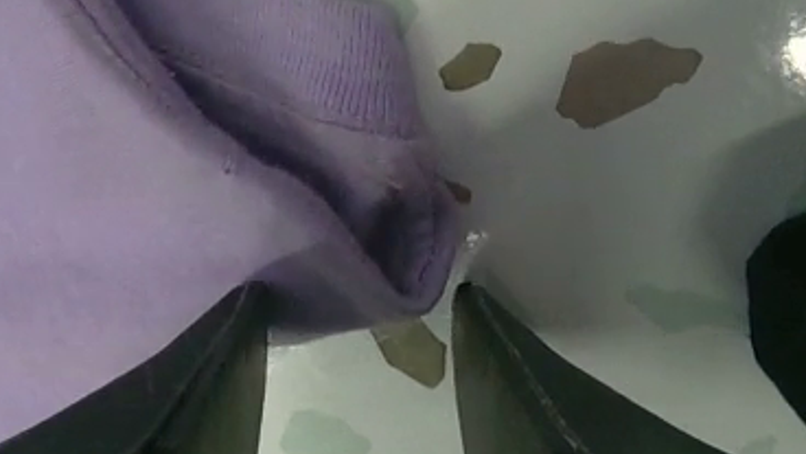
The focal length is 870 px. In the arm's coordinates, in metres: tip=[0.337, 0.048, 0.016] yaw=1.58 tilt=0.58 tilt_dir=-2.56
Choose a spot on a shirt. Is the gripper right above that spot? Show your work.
Shirt: at (373, 216)
Where the gripper would land: (359, 310)
Offset right in the image ≈ 0.001 m
Offset up in the image ≈ 0.017 m
Image right, in the arm's axes = (cos(yaw), sin(yaw)) = (cos(1.58), sin(1.58)) = (-0.009, 1.000)
Image up, in the arm's axes = (-sin(yaw), cos(yaw)) = (-1.000, -0.009)
Move = offset right × image right + offset up × image up = 0.001 × (-0.009, 1.000) + 0.017 × (-1.000, -0.009) = (-0.017, 0.001) m
New position = tip + move = (0.337, 0.048) + (-0.017, 0.001) = (0.320, 0.049) m
Distance to move = √((-0.017)² + 0.001²) = 0.017 m
Lined up (within 0.02 m)? 0.017 < 0.02, so yes
